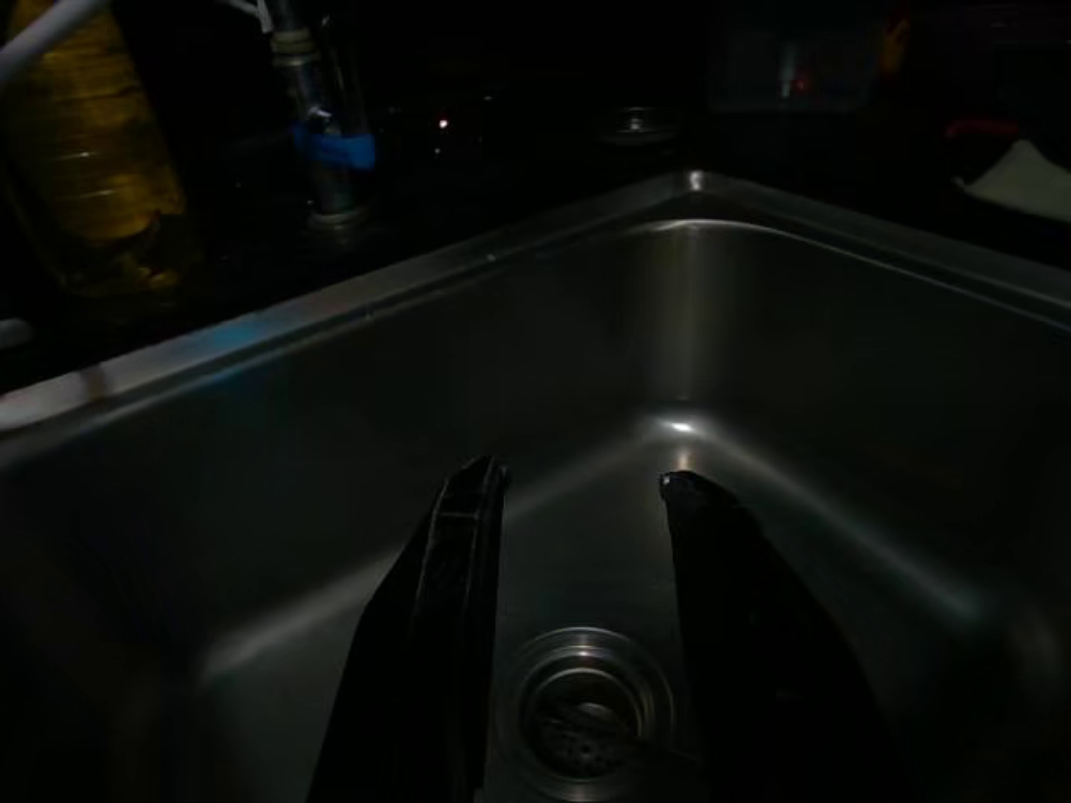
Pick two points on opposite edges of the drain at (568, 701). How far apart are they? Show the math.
Physical size: about 9.5 cm
Edges: (517, 655), (636, 763)
Apparent size = sqrt((636 - 517)^2 + (763 - 655)^2) = 161 px
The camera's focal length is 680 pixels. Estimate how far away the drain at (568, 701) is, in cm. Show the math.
Depth = focal length * physical size / apparent size = 680 * 9.5 / 161 = 40.1 cm
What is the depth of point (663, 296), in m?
0.487
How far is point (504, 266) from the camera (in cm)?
42.2
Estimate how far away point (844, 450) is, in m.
0.458
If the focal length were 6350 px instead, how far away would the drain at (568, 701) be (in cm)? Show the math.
Depth = focal length * physical size / apparent size = 6350 * 9.5 / 161 = 374.7 cm
